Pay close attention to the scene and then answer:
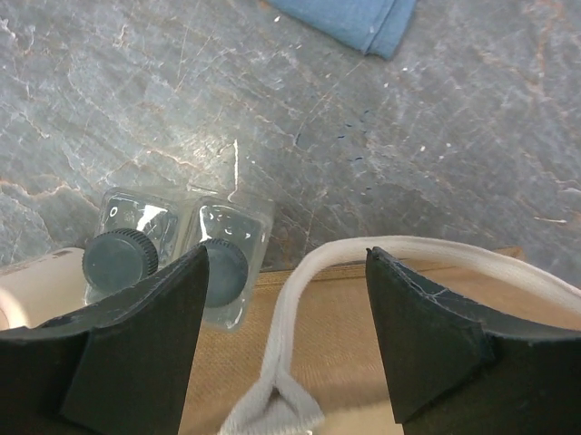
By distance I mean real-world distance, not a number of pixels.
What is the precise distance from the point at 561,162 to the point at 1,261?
582 mm

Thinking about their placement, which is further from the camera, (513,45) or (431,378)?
(513,45)

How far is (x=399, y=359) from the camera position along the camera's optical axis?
0.105 m

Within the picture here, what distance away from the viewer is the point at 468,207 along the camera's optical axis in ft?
1.190

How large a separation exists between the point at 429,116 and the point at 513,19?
0.402 ft

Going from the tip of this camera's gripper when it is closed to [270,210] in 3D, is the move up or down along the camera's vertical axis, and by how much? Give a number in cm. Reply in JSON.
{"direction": "up", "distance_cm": 2.5}

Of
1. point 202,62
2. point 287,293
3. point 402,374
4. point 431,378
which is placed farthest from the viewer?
point 202,62

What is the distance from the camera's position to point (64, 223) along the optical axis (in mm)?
355

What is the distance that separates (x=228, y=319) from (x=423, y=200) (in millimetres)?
246

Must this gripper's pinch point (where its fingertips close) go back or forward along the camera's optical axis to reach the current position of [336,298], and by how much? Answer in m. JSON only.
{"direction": "forward", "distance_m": 0.179}

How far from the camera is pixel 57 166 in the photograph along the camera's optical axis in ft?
1.146

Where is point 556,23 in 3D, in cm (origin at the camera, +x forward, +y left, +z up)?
(34.5, -26.1, 19.2)

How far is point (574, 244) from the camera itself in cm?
36.9

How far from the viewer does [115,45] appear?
1.111ft

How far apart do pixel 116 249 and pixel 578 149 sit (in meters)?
0.432

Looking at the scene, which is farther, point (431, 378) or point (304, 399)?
point (304, 399)

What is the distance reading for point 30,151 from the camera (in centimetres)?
34.7

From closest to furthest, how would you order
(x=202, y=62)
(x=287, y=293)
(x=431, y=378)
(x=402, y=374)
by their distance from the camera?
(x=431, y=378), (x=402, y=374), (x=287, y=293), (x=202, y=62)

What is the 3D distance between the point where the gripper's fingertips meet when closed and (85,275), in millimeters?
108

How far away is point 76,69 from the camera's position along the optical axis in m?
0.340

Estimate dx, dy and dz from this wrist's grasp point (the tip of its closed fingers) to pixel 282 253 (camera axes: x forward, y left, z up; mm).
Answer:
(214, 6, -19)

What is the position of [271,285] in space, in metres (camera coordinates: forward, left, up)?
(0.360, 0.019, -0.068)

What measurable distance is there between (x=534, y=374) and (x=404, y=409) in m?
0.060

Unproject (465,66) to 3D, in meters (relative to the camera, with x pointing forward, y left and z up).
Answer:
(0.348, -0.173, 0.151)

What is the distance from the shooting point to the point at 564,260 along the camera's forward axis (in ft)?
1.217

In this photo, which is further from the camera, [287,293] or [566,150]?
[566,150]

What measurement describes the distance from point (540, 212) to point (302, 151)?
25.5 cm
